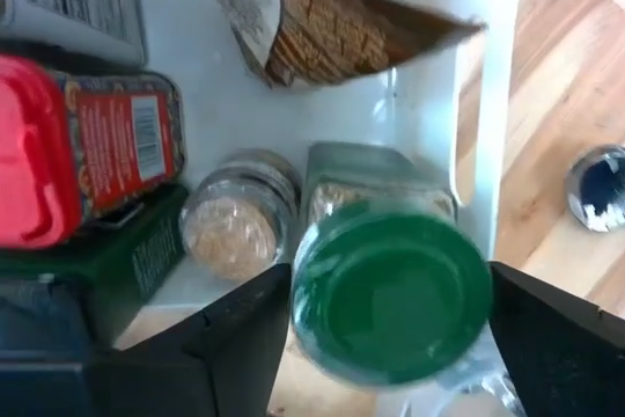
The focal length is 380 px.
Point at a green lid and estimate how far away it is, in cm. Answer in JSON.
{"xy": [392, 300], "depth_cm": 8.3}
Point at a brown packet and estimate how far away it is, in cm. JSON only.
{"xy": [316, 42], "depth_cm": 9.1}
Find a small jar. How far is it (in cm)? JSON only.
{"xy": [241, 209], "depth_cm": 12.3}
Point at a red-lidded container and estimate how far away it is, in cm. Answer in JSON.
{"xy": [81, 133], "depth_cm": 10.3}
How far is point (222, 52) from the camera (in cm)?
16.5
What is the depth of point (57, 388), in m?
0.036
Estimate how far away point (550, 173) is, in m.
0.191
